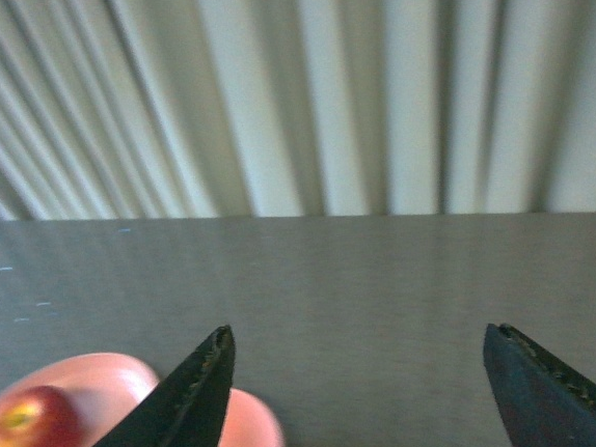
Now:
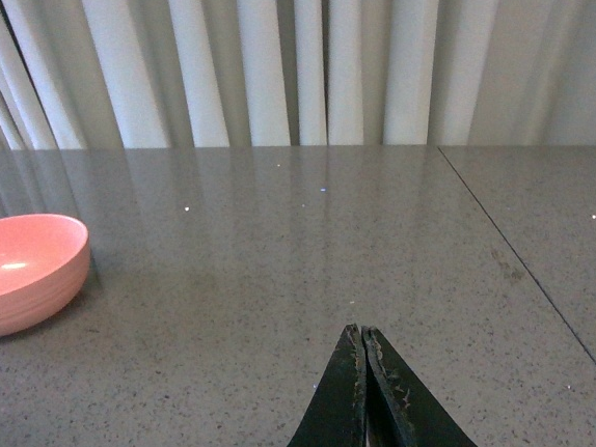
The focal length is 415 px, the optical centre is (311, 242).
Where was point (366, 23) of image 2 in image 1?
[544, 77]
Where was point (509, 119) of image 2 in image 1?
out of view
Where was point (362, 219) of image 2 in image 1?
hidden
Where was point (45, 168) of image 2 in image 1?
[188, 252]
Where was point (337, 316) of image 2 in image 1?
out of view
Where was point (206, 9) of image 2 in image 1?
[349, 77]
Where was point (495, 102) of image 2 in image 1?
out of view
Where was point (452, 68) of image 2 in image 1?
out of view
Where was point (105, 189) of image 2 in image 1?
[251, 288]
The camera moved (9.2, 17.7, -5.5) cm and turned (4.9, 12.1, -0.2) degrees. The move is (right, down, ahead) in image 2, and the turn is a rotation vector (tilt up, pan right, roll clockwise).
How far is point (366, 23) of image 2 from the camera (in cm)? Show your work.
Same point in image 1: (544, 77)
Lens distortion: small
Corrected for the turn = (544, 77) rotated by (-4.9, -12.1, 0.2) degrees = (435, 130)
Shift in y = 130 - 23 = 107 px
Pixels from centre = 130 - 242 = -112 px
Depth = (focal length * move down - pixels from centre * move ahead) / shift = (415 * 17.7 - (-112) * (-5.5)) / 107 = (7345.5 - 616) / 107 = 6729.5 / 107 = 62.9 cm
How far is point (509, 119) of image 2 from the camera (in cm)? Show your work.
Same point in image 1: out of view, so can't triangulate
Depth by eye ≈ 70.8 cm
